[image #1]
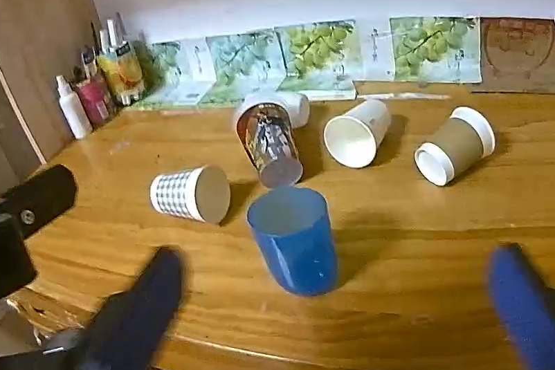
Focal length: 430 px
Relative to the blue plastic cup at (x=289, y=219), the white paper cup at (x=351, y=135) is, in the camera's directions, 5.6 centimeters right, 7.0 centimeters up and 17.8 centimeters forward.
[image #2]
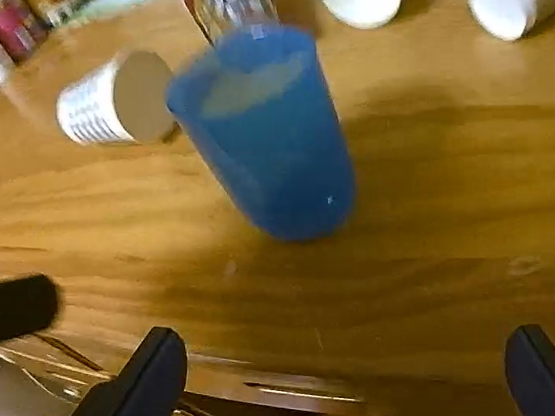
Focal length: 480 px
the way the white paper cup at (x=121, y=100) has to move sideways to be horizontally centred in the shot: right.
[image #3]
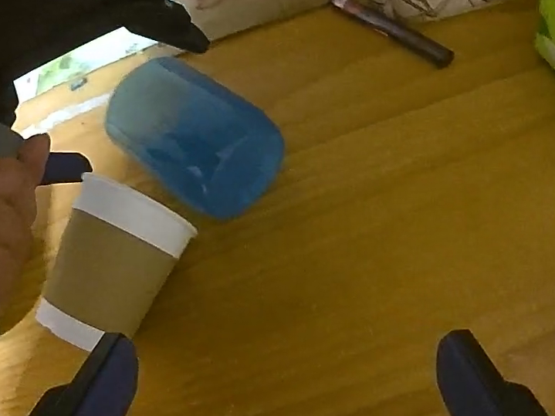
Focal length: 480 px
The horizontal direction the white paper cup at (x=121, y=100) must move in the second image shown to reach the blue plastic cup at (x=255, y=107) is right.
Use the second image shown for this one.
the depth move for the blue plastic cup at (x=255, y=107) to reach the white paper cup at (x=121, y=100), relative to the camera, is farther
